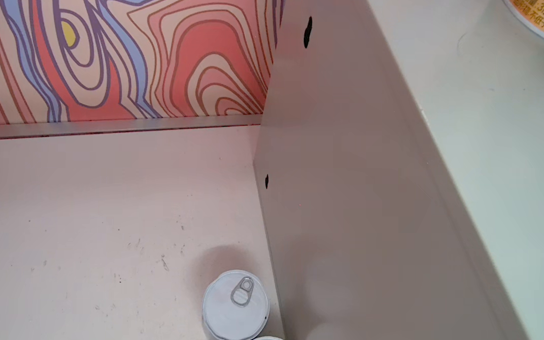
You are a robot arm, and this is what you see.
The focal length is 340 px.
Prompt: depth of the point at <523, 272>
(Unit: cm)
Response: 12.1 cm

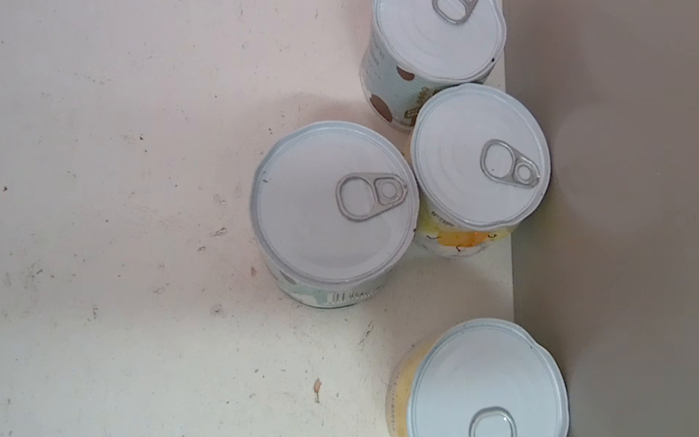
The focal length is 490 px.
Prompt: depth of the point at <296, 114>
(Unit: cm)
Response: 30.4 cm

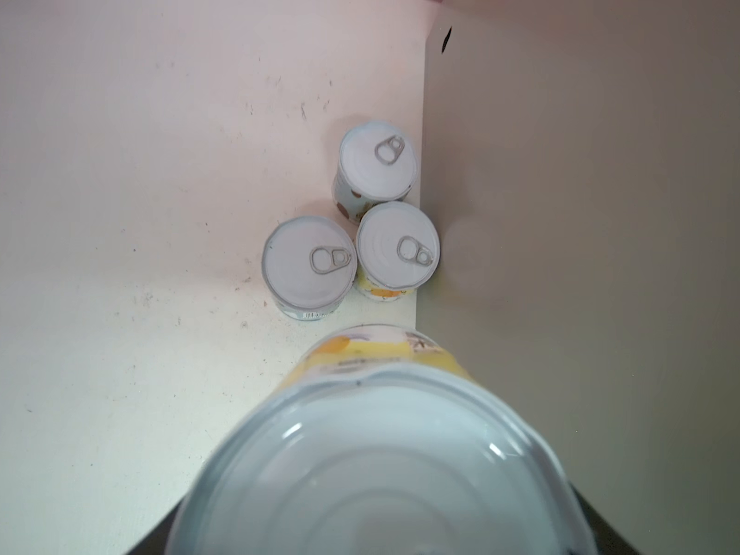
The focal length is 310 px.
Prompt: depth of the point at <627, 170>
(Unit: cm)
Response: 11.4 cm

